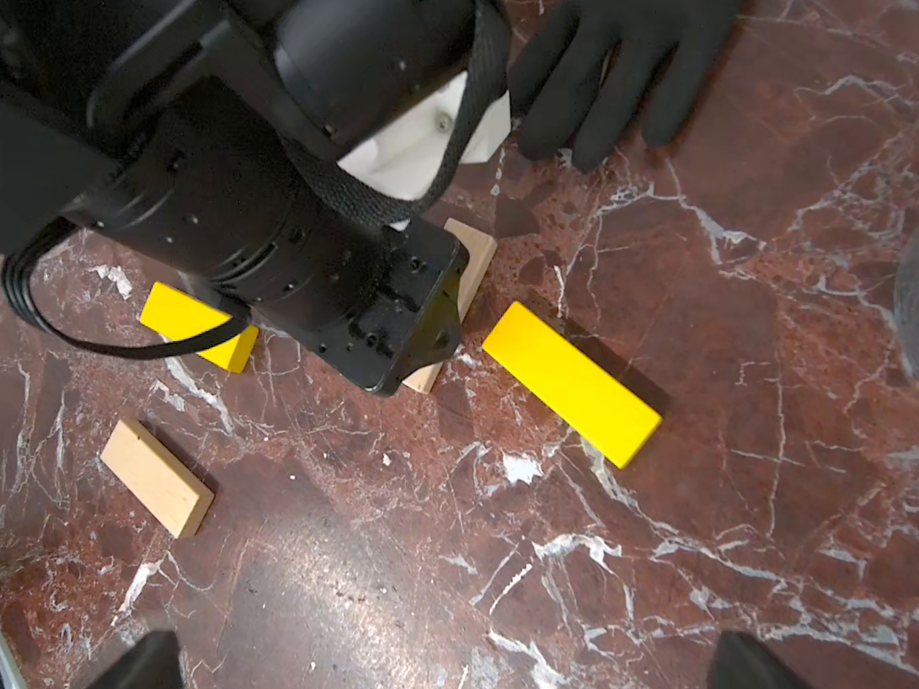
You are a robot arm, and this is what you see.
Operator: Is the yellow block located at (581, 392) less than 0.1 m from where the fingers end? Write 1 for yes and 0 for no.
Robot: 0
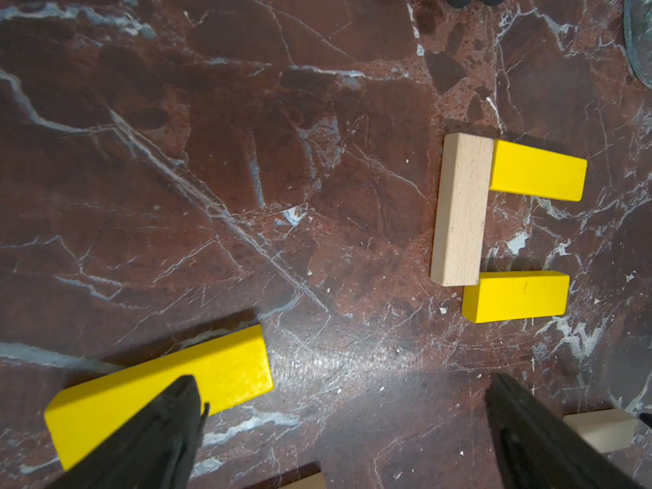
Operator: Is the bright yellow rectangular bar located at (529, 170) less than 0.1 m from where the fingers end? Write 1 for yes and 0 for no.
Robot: 0
